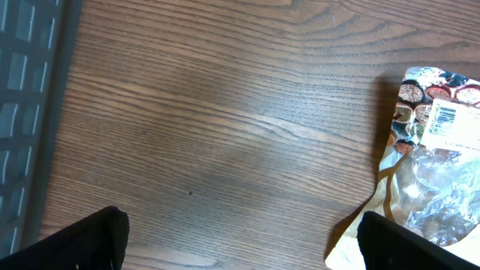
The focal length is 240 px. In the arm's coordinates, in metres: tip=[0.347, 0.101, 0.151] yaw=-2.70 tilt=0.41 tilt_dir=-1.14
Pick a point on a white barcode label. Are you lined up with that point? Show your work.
White barcode label: pixel (452, 128)
Spot straight below the gripper: (239, 161)
Offset right in the picture ≈ 0.183 m
Offset up in the picture ≈ 0.036 m
Picture right, in the arm's axes = (cos(yaw), sin(yaw)) = (cos(-2.70), sin(-2.70)) = (-0.904, -0.427)
Picture up, in the arm's axes = (-sin(yaw), cos(yaw)) = (0.427, -0.904)
Move = offset right * picture right + offset up * picture up = 0.183 * (-0.904, -0.427) + 0.036 * (0.427, -0.904) = (-0.150, -0.111) m
New position = tip + move = (0.347, 0.101) + (-0.150, -0.111) = (0.197, -0.010) m
Length of the move = sqrt((-0.150)^2 + (-0.111)^2) = 0.187 m
Lined up (within 0.02 m)? 0.187 >= 0.02, so no
